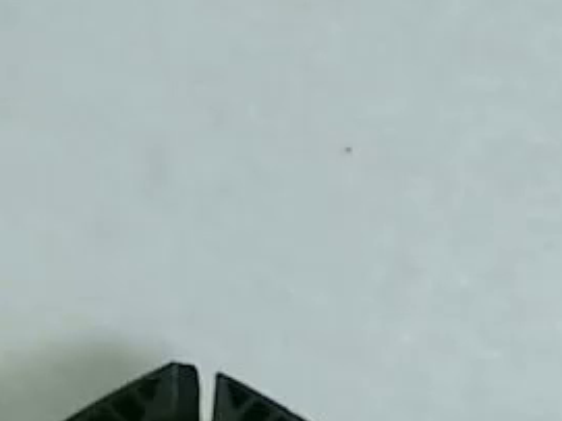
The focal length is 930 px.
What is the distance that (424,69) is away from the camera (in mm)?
146

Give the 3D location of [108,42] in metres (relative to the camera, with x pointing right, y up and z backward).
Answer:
(-0.025, 0.024, -0.137)

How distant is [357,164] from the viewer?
143 mm

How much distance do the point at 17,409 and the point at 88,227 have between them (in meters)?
0.028

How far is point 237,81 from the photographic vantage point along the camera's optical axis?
0.140 m

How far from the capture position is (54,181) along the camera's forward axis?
134 millimetres

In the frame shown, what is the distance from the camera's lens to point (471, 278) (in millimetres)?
146

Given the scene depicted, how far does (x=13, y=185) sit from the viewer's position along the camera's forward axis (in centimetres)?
13.3

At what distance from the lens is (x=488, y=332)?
0.478 feet

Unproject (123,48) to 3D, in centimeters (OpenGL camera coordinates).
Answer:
(-2.3, 2.4, -13.7)

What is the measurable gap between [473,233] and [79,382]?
0.064 metres

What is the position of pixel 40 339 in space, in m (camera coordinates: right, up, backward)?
(-0.035, -0.018, -0.132)

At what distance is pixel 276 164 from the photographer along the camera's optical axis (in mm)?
141

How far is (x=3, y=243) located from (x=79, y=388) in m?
0.024

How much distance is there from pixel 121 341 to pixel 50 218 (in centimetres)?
2.0

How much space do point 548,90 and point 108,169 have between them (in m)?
0.070

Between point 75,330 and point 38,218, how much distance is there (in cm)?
1.7

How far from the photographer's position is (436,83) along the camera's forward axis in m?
0.146
